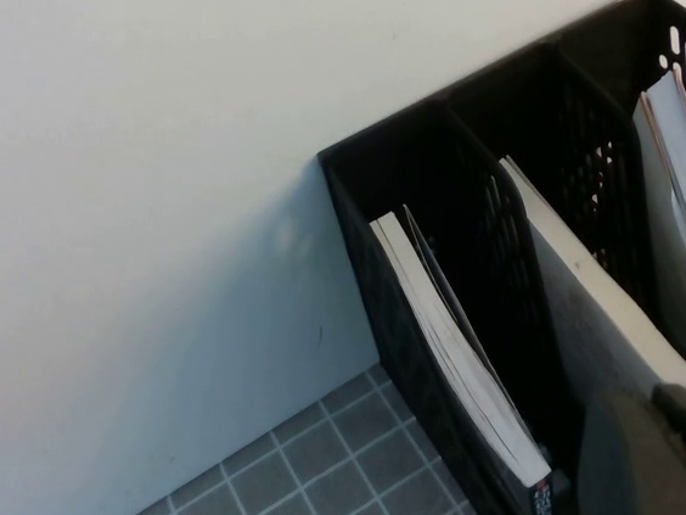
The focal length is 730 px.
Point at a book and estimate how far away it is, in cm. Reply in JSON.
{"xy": [523, 472], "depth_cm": 32.6}
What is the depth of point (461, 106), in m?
0.455
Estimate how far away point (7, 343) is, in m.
0.426
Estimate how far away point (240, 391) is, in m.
0.580
